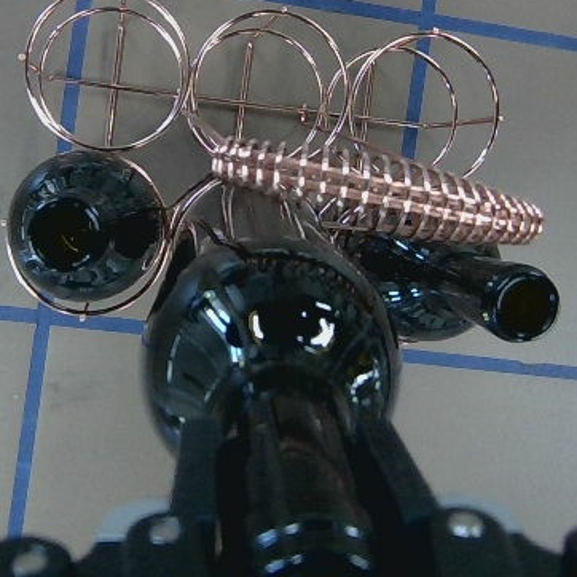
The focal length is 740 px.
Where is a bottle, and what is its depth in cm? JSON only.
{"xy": [86, 225], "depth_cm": 25.2}
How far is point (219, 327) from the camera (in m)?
0.186
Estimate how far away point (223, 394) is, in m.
0.172
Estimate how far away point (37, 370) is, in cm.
50.9
